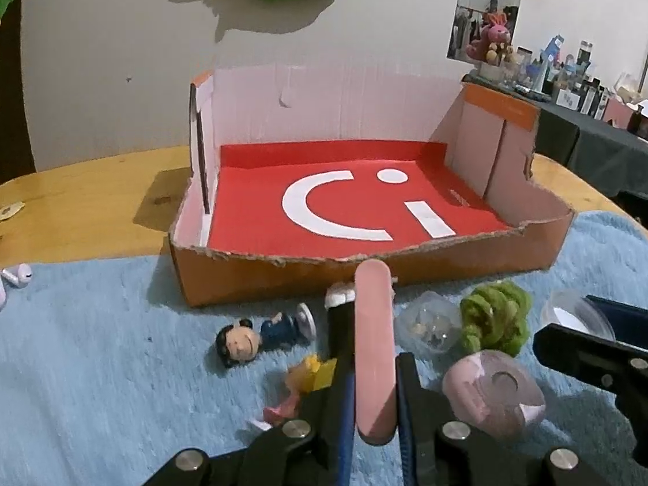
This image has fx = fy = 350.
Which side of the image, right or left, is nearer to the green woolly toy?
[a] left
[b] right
b
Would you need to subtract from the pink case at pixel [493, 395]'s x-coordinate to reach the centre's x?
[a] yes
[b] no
a
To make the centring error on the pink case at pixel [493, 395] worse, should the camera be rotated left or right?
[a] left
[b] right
a
